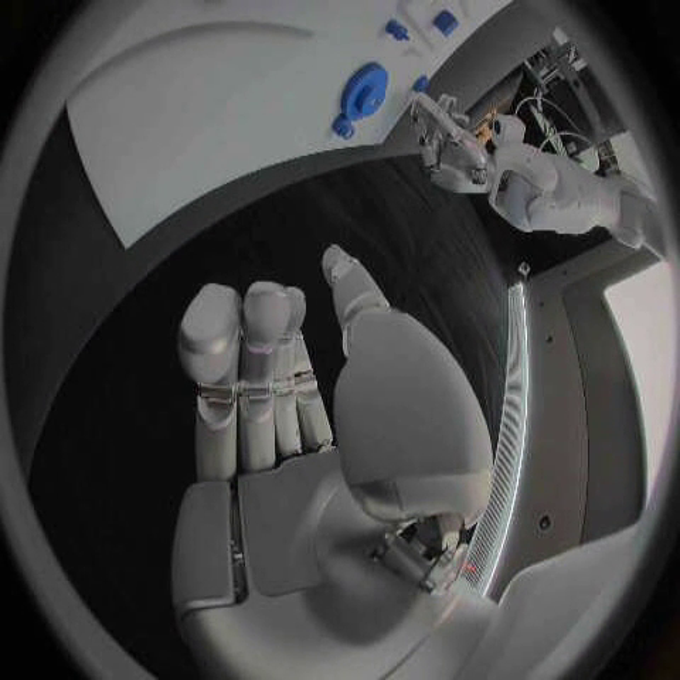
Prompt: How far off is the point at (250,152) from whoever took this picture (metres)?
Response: 0.139 metres.

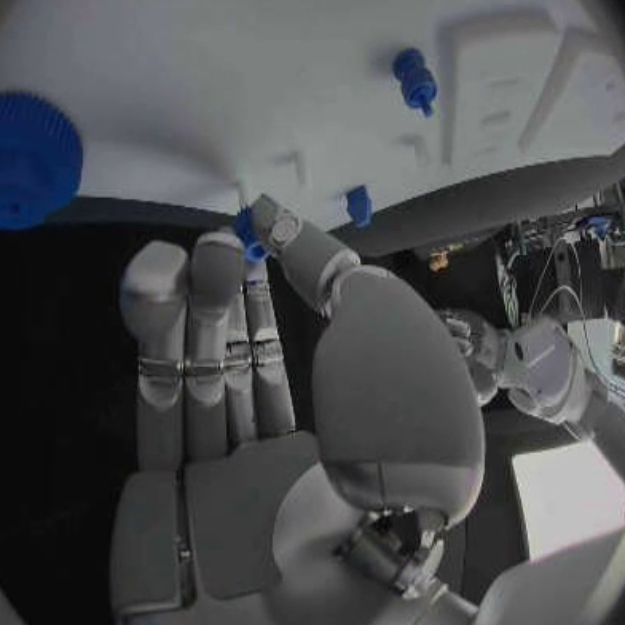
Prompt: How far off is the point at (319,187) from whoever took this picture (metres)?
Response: 0.160 metres.

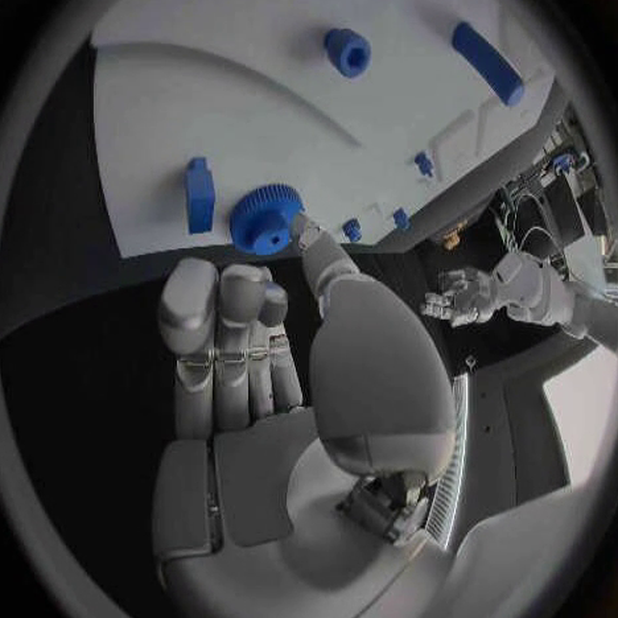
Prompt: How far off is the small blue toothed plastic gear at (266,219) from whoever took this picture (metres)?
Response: 0.118 metres.

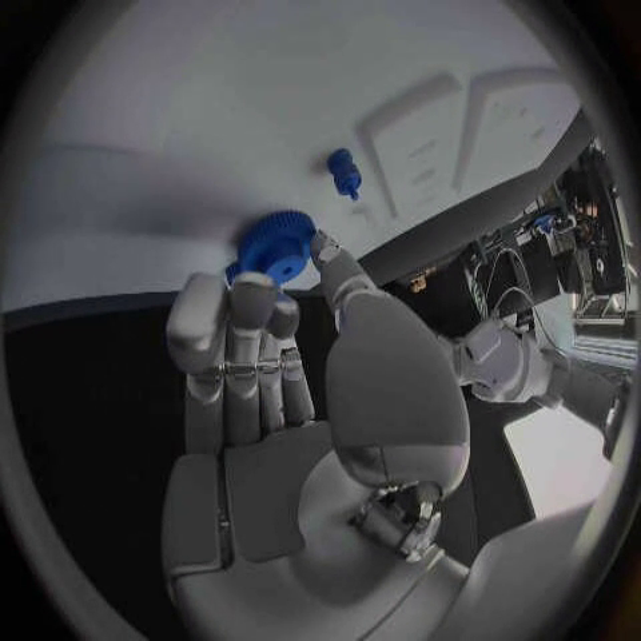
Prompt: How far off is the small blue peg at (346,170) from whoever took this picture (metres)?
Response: 0.077 metres.

